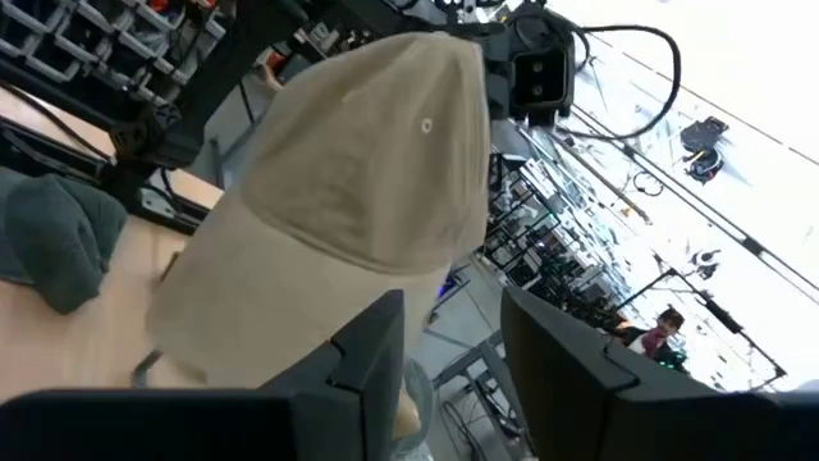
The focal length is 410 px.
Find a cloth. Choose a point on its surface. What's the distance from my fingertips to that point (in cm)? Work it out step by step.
Where the fingertips would meet: at (451, 304), depth ≈ 10.9 cm
Cloth: at (64, 219), depth ≈ 45.0 cm
Ahead = object depth - fingertip depth = 45.0 - 10.9 = 34.1 cm
Right of the fingertips ≈ -39.3 cm
Down from the fingertips ≈ -3.4 cm
Straight-line distance = √(ahead² + right² + down²) = √(34.1² + (-39.3)² + (-3.4)²) = 52.1 cm
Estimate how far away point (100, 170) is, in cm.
60.0
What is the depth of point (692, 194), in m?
3.492
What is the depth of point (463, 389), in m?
3.182
